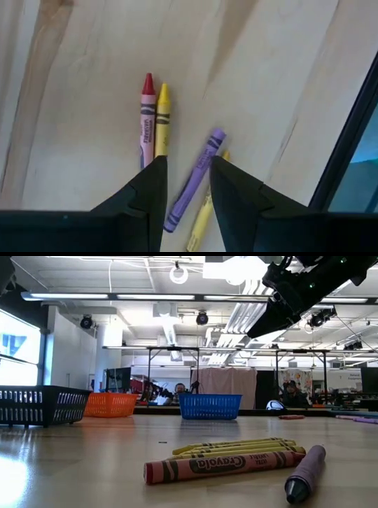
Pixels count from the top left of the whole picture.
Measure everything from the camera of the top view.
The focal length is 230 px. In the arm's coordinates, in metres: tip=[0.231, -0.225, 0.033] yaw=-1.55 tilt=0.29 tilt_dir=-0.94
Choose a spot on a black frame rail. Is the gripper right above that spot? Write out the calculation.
Black frame rail: pixel (358, 133)
Spot straight below the gripper: (171, 145)
Gap right in the image ≈ 0.154 m
Gap up in the image ≈ 0.000 m
Image right, in the arm's axes = (cos(yaw), sin(yaw)) = (cos(-1.55), sin(-1.55)) = (0.021, -1.000)
Image up, in the arm's axes = (-sin(yaw), cos(yaw)) = (1.000, 0.021)
Move = gap right × image right + gap up × image up = 0.154 × (0.021, -1.000) + 0.000 × (1.000, 0.021) = (0.003, -0.154) m
Goal = tip + move = (0.231, -0.225) + (0.003, -0.154) = (0.234, -0.379) m
Distance to move = √(0.003² + (-0.154)²) = 0.154 m
Lined up (within 0.02 m)? 0.154 ≥ 0.02, so no
